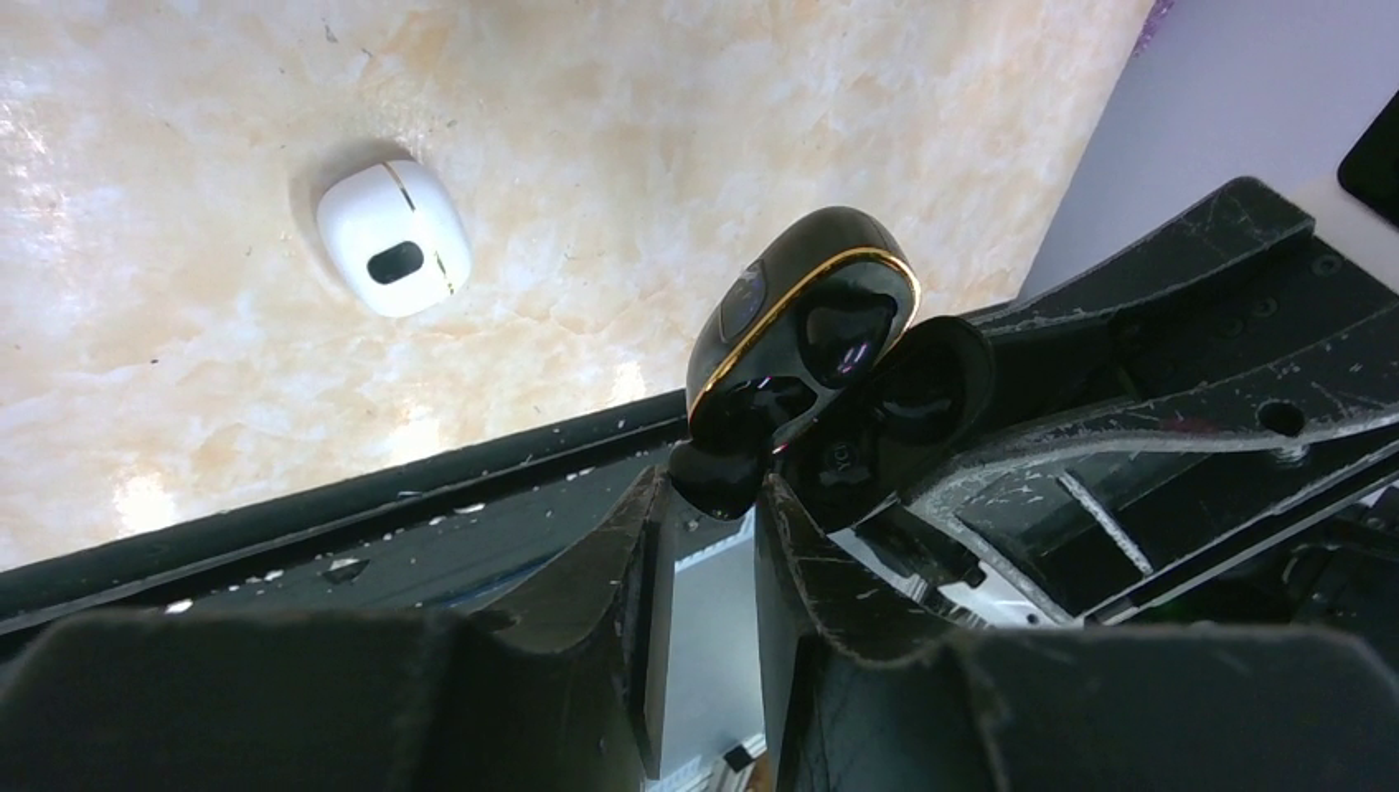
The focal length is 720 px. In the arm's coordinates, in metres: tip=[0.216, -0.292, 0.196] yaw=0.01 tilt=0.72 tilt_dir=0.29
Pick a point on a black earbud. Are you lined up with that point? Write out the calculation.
Black earbud: at (814, 314)
Where the gripper would land if lowered vertically: (412, 229)
Offset right in the picture ≈ 0.017 m
Offset up in the picture ≈ 0.040 m, ignoring height (the point only appears below the landing spot because of the viewpoint)
Picture right, in the arm's axes = (cos(yaw), sin(yaw)) = (cos(0.01), sin(0.01)) = (1.000, 0.010)
Picture up, in the arm's axes = (-sin(yaw), cos(yaw)) = (-0.010, 1.000)
Move = offset right × picture right + offset up × picture up = 0.017 × (1.000, 0.010) + 0.040 × (-0.010, 1.000) = (0.017, 0.040) m
Target = tip + move = (0.216, -0.292) + (0.017, 0.040) = (0.233, -0.252) m
Distance to move = √(0.017² + 0.040²) = 0.043 m
Lined up (within 0.02 m)? 0.043 ≥ 0.02, so no
